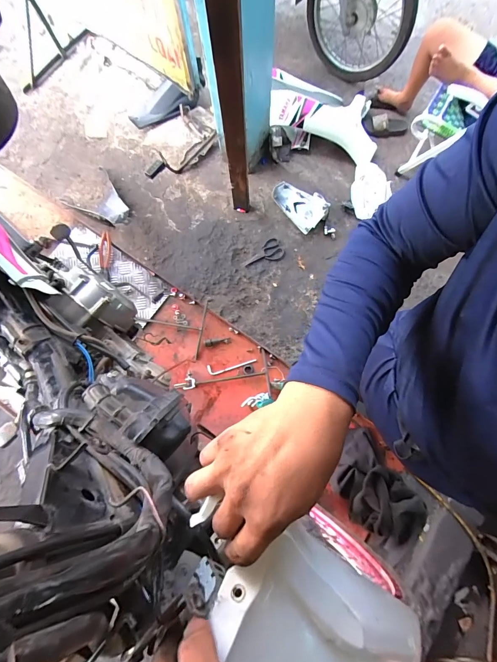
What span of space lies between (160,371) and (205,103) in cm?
159.2

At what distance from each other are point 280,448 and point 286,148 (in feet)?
5.457

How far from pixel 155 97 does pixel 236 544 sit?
1.884m

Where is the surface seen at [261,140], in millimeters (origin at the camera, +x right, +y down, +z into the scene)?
(67, -911, 1463)

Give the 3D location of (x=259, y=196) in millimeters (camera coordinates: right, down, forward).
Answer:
(56, -655, 1495)

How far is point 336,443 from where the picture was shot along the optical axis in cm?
23.0

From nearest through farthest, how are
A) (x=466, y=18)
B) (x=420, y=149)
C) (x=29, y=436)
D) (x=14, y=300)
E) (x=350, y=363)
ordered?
(x=350, y=363) < (x=29, y=436) < (x=14, y=300) < (x=420, y=149) < (x=466, y=18)

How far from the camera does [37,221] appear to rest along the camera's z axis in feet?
3.494

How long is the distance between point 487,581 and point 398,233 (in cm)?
189.0

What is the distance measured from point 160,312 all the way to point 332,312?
816 mm

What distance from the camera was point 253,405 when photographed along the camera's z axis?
3.122ft

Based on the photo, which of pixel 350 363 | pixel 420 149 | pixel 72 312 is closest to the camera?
pixel 350 363

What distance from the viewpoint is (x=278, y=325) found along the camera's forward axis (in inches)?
56.24

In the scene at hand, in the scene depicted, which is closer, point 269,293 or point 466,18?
point 269,293

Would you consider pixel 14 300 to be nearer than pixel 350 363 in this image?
No

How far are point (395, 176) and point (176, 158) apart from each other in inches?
44.20

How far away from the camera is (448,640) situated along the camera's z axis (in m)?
1.312

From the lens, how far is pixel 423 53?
132.6 centimetres

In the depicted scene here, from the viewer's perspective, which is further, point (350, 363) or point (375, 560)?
point (375, 560)

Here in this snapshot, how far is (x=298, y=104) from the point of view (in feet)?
4.754

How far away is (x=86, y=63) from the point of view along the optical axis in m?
1.615

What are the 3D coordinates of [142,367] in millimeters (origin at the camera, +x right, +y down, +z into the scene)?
(-211, 73, 638)

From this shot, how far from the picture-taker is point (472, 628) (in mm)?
1317
